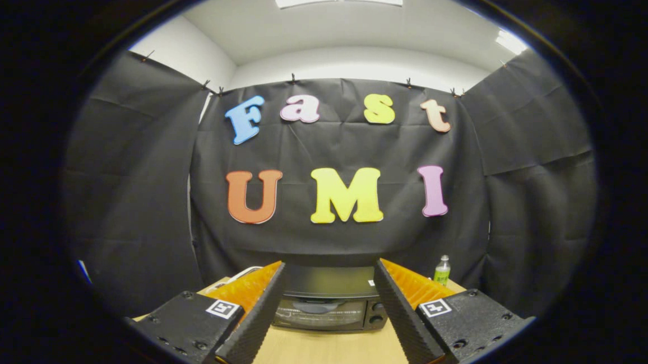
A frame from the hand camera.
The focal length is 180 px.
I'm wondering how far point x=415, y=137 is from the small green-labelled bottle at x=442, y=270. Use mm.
That's roughly 791 mm.
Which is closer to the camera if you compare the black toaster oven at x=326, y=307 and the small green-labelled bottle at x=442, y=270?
Should be the black toaster oven.
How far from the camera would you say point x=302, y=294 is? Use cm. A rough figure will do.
Its depth is about 36 cm.
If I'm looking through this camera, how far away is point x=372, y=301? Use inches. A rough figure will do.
The camera is 13 in from point x=372, y=301.
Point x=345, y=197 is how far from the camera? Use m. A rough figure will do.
About 0.84 m from the camera.
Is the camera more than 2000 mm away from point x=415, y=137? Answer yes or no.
No.
